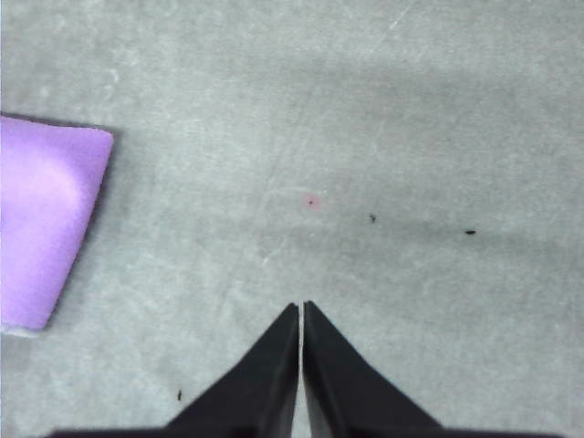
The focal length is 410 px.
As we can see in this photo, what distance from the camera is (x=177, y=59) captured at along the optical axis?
272 millimetres

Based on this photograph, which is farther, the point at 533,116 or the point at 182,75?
the point at 182,75

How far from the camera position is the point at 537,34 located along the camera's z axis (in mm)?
240

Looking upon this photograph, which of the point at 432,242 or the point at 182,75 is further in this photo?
the point at 182,75

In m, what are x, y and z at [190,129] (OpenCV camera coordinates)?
(-0.070, -0.056, 0.262)

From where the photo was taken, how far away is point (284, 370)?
3.36 inches

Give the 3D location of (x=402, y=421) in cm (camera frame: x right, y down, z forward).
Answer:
(1.7, 3.3, 6.8)

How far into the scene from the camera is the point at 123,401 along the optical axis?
238mm

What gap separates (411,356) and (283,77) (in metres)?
0.180

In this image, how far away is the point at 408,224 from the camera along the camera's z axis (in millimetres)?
232

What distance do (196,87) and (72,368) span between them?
0.188 meters

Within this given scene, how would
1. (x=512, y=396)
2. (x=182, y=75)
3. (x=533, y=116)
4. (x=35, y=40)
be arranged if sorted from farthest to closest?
(x=35, y=40)
(x=182, y=75)
(x=533, y=116)
(x=512, y=396)

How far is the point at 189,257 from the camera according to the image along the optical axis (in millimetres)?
247

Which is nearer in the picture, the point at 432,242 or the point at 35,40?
the point at 432,242

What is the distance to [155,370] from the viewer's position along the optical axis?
0.781 feet

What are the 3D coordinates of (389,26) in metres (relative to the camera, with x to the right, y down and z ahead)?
(0.055, -0.118, 0.254)

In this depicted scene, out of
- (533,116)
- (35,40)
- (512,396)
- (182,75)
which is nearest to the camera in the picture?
(512,396)

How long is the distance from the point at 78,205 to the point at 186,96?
9.4 centimetres

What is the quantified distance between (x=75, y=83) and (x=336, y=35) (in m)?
0.178

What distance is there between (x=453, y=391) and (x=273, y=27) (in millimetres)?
238

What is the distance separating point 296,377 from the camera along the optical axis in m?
0.103

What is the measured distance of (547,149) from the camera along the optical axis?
228 mm

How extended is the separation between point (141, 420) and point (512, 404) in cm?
19.9
